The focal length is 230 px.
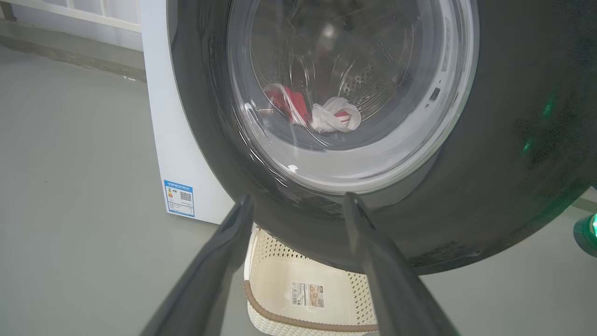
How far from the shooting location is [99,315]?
16.13 inches

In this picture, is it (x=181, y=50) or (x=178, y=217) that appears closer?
(x=181, y=50)

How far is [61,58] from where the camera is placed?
0.992 m

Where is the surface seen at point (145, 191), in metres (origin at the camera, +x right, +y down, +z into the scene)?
(-0.447, 0.085, 0.660)

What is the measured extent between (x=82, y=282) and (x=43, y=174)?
0.405 metres

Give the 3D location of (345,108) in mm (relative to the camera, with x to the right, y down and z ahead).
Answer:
(97, -111, 468)

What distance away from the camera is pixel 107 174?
67.8cm

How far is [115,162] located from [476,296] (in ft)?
3.804

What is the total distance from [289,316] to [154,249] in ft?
1.150

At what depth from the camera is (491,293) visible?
0.637 m

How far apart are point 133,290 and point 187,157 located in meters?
0.296

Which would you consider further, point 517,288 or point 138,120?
point 138,120

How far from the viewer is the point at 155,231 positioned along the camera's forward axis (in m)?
0.573

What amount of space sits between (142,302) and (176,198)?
0.226m

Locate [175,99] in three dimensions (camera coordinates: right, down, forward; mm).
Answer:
(-222, -114, 410)

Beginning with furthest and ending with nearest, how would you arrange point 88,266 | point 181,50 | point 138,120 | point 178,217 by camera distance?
point 138,120, point 178,217, point 88,266, point 181,50

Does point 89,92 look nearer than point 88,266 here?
No

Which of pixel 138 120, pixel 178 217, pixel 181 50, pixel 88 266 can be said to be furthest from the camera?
pixel 138 120

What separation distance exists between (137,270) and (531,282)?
1.142 meters

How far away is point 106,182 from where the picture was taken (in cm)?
65.4

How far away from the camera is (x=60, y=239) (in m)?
0.502

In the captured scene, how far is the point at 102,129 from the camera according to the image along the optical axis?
828 mm

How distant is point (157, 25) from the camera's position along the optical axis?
34.4 cm
